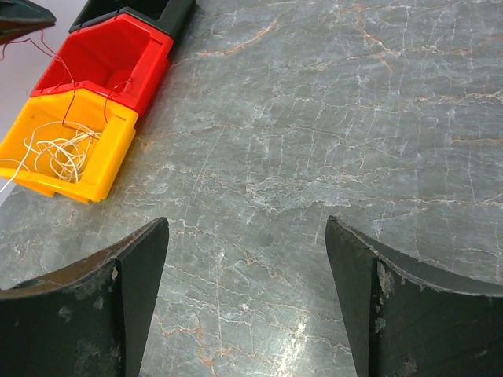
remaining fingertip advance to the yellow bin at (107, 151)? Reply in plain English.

To be level with the yellow bin at (107, 151), the gripper must still advance 18.1 cm.

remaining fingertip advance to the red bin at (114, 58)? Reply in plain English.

To be level with the red bin at (114, 58), the gripper must still advance 38.2 cm.

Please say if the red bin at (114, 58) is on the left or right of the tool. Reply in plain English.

Relative to the gripper, the red bin at (114, 58) is on the left.

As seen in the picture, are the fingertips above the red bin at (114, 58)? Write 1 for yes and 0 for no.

0.

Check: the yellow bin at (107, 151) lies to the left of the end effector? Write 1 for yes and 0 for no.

1

